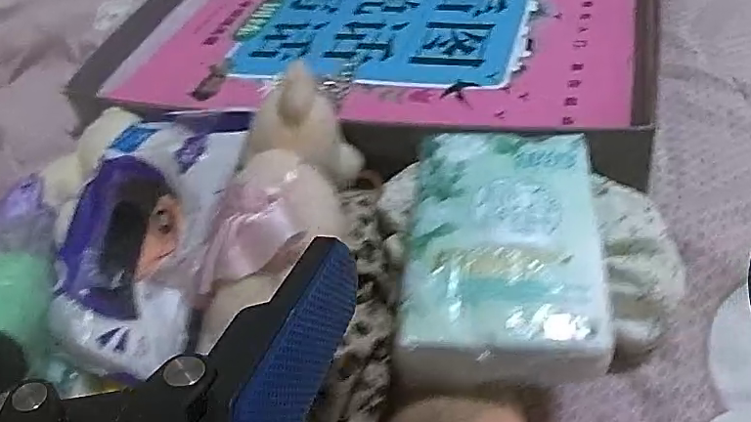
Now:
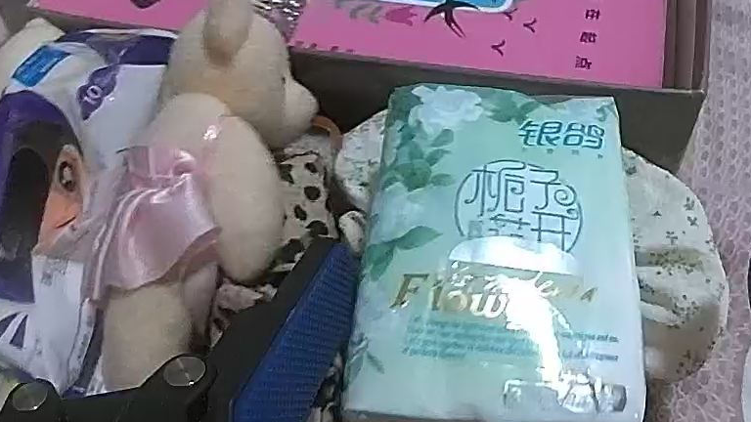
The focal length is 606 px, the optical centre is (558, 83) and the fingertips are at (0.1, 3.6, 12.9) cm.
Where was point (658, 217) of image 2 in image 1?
[624, 220]
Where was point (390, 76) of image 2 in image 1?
[417, 136]
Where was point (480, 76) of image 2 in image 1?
[485, 129]
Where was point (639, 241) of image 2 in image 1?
[607, 234]
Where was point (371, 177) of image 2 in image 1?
[408, 207]
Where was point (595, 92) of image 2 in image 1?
[571, 132]
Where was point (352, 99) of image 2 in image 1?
[388, 159]
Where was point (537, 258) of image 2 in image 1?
[529, 238]
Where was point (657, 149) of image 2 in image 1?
[624, 175]
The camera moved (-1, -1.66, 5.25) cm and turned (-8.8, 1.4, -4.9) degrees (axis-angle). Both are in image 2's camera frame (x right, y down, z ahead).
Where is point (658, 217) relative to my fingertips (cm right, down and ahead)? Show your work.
Same point in image 1: (624, 220)
Lens distortion: small
Without the rotation = (624, 220) rotated by (8.8, -1.4, 4.9) degrees = (600, 129)
Disparity in y = 129 - 217 = -88 px
Pixels from centre = 129 - 83 = 46 px
Depth = (focal length * move down - pixels from centre * move ahead) / disparity = (606 * (-1.66) - 46 * 5.25) / (-88) = (-1005.96 - 241.5) / (-88) = -1247.46 / (-88) = 14.2 cm
Right of the camera = (x - centre x) * depth / focal length = (658 - 558) * 14.2 / 606 = 2.3 cm
Down from the camera = (y - centre y) * depth / focal length = (217 - 83) * 14.2 / 606 = 3.1 cm
Offset = (right, down, depth) - fingertips = (2.3, 3.1, 14.2) - (0.1, 3.6, 12.9) = (2.2, -0.5, 1.3) cm
Is that point where the fingertips would close? maybe
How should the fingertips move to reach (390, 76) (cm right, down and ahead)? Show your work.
Same point in image 1: (417, 136)
Lens distortion: small
Without the rotation = (417, 136) rotated by (8.8, -1.4, 4.9) degrees = (401, 30)
Disparity in y = 30 - 76 = -46 px
Pixels from centre = 30 - 83 = -53 px
Depth = (focal length * move down - pixels from centre * move ahead) / disparity = (606 * (-1.66) - (-53) * 5.25) / (-46) = (-1005.96 - (-278.25)) / (-46) = -727.71 / (-46) = 15.8 cm
Right of the camera = (x - centre x) * depth / focal length = (390 - 558) * 15.8 / 606 = -4.4 cm
Down from the camera = (y - centre y) * depth / focal length = (76 - 83) * 15.8 / 606 = -0.2 cm
Offset = (right, down, depth) - fingertips = (-4.4, -0.2, 15.8) - (0.1, 3.6, 12.9) = (-4.5, -3.8, 2.9) cm
Is that point where the fingertips would close? no
